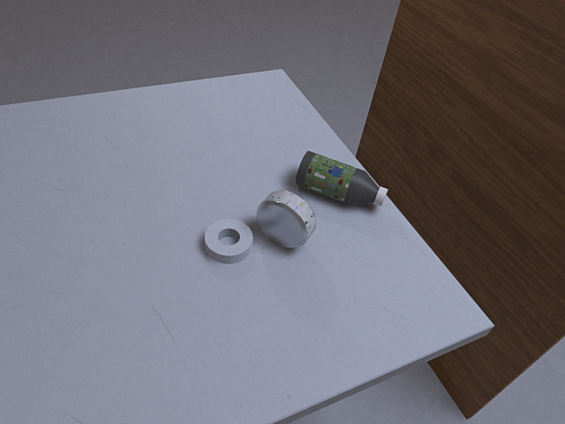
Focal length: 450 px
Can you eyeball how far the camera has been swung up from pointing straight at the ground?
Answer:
About 44°
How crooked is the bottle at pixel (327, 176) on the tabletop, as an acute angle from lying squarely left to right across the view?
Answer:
About 24°
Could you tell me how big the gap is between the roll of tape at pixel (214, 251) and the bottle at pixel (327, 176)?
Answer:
About 126 millimeters
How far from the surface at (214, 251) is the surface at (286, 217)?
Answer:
About 111 millimeters
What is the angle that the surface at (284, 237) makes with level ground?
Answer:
About 90°
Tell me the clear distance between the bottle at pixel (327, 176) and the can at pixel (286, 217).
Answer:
About 83 millimeters
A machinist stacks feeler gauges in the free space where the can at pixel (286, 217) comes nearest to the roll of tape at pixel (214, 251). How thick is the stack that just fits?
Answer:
About 14 millimeters
